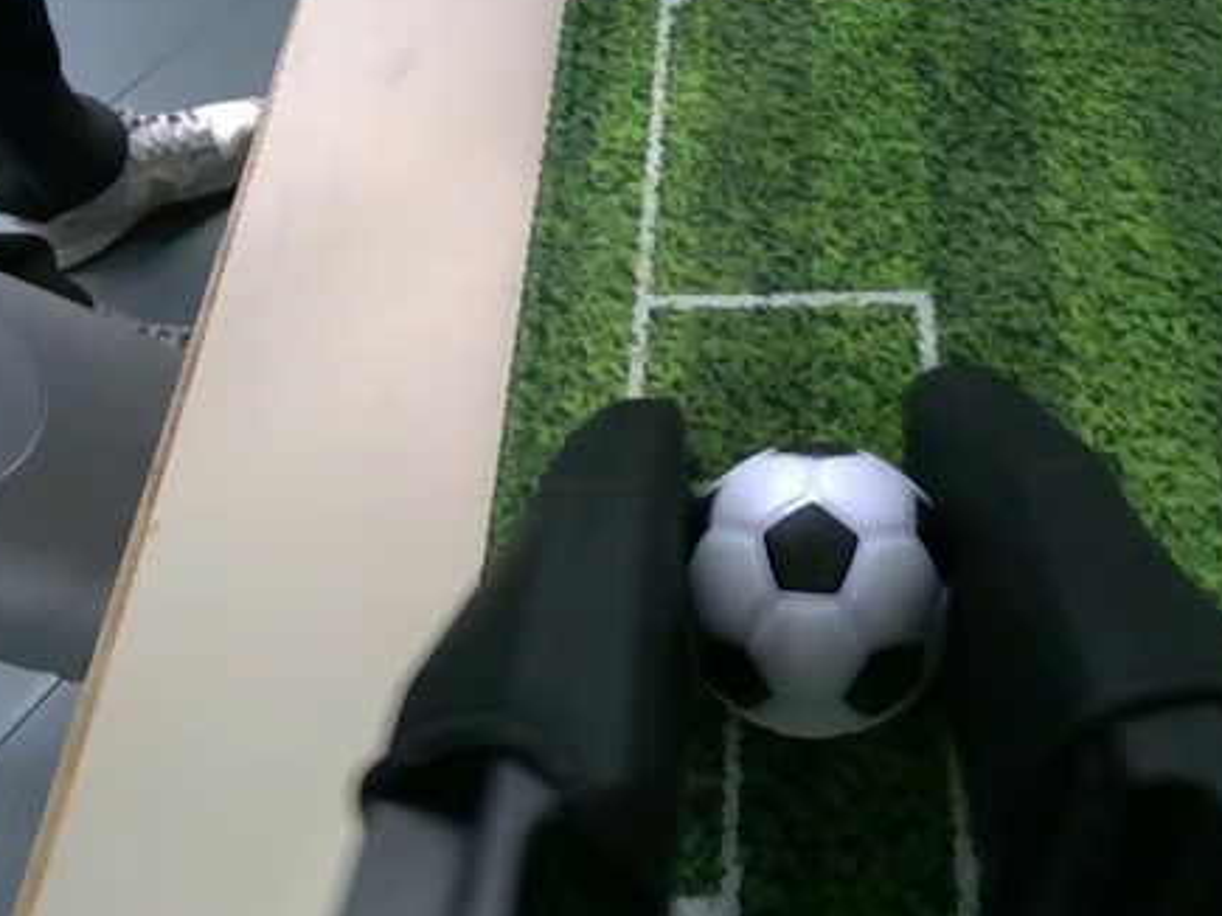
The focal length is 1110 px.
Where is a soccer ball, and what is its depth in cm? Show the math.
Location: (818, 585)
Edge pixels: (818, 448), (818, 737)
Size in the image = 737 - 448 = 289 px
Actual size ≈ 2.1 cm
Depth = focal length · actual size / size in the image = 1110 · 2.1 / 289 = 8.1 cm
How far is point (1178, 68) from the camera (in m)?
0.13
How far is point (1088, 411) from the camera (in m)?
0.11
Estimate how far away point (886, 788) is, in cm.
9.1
